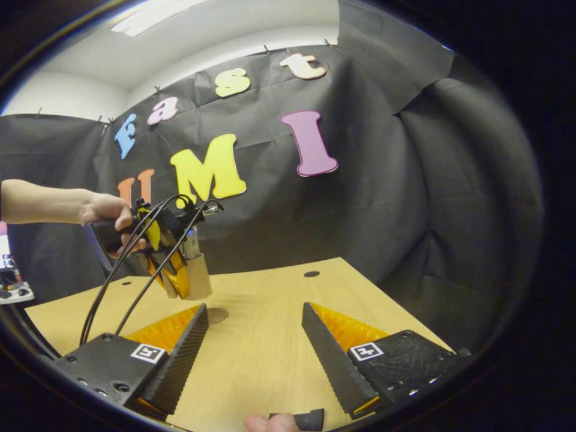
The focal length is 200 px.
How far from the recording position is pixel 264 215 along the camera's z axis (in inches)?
28.59

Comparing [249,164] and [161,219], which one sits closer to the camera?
[161,219]

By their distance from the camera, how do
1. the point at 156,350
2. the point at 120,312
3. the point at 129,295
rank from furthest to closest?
the point at 129,295 → the point at 120,312 → the point at 156,350

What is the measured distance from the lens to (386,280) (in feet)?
2.243

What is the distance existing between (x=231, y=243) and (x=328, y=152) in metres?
0.557

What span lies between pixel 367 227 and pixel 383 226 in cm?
6.8

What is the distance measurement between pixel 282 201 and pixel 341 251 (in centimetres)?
31.4

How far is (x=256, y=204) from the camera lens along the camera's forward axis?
2.370 ft

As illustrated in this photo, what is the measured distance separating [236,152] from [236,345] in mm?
750

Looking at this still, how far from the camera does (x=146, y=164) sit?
0.816 meters

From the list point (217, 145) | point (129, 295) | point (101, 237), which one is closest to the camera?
point (101, 237)

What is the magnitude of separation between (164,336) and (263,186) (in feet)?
2.213

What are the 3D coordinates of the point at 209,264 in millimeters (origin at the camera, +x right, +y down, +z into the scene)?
(-330, 236, 753)

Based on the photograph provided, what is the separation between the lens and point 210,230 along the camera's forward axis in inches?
29.27

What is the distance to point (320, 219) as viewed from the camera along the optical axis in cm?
71.5

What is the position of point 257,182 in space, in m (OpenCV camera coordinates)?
(-0.115, -0.145, 0.721)

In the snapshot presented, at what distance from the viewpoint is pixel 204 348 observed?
23.5 centimetres

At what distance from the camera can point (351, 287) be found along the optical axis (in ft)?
1.435

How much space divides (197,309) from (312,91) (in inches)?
37.22

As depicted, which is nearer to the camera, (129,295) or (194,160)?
(129,295)

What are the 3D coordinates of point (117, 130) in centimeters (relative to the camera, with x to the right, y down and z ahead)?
(-122.4, -76.5, 86.7)

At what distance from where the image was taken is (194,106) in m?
0.800
